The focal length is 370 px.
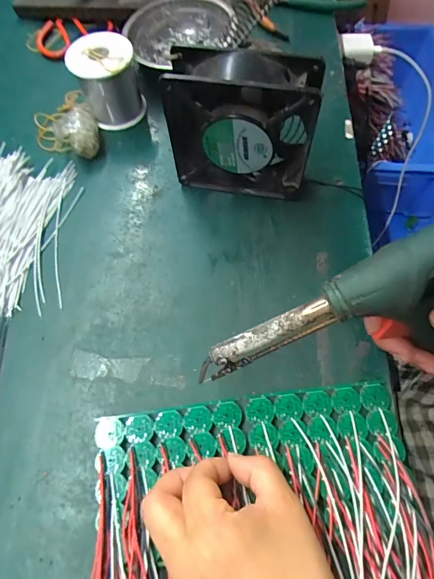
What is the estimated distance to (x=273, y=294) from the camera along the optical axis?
1.061 feet

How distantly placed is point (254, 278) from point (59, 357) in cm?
17.6

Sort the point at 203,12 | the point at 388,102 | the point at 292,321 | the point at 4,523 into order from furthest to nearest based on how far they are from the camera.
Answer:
the point at 388,102 → the point at 203,12 → the point at 4,523 → the point at 292,321

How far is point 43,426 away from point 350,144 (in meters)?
0.391

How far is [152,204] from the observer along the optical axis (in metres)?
0.369

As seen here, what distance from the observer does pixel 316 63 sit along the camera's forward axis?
271 millimetres

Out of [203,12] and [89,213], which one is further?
[203,12]

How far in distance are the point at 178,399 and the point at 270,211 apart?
0.193m

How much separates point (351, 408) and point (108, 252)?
0.803ft

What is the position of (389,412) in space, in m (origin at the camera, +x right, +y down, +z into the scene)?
(0.128, 0.091, 0.275)

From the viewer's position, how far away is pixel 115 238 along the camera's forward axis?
353mm

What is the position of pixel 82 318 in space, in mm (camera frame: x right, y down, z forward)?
(-116, 25, 320)

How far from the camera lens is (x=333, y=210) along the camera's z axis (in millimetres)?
358

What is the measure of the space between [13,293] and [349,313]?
0.280m

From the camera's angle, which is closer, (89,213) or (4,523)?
(4,523)

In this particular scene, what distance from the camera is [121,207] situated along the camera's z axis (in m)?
0.369

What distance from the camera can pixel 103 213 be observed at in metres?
0.365

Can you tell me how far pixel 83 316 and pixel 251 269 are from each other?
152mm

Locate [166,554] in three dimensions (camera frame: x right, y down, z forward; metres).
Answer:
(-0.027, 0.141, 0.198)

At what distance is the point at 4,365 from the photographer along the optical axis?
0.301 metres

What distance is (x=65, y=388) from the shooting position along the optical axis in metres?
0.294

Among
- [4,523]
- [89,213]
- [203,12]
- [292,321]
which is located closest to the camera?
[292,321]
